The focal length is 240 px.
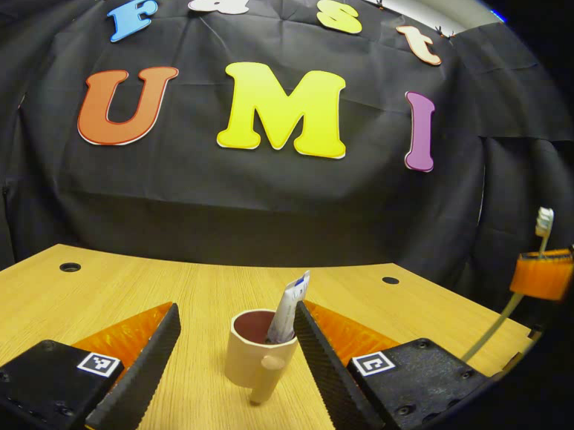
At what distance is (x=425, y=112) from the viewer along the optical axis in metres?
0.636

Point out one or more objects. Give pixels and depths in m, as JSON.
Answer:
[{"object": "cup", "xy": [255, 358], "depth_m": 0.184}]

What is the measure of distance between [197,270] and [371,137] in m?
0.608

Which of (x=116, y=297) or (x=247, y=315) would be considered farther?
(x=116, y=297)

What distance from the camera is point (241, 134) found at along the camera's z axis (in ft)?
1.738

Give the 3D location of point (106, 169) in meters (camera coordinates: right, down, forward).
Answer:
(-0.431, -0.128, 0.444)

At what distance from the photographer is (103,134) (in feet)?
1.418

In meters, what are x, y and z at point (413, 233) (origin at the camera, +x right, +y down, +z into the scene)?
(0.418, 0.070, 0.700)

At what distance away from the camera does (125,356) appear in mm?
66

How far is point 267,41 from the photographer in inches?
20.48

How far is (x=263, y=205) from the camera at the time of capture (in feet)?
1.836

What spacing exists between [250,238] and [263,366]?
0.404 m

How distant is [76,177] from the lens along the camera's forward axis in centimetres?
41.5

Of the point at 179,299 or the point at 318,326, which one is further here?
the point at 179,299

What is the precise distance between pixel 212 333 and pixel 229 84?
0.620 m

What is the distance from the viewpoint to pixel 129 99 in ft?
1.465

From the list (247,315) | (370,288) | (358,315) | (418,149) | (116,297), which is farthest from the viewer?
(418,149)

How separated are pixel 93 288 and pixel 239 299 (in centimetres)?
27.3
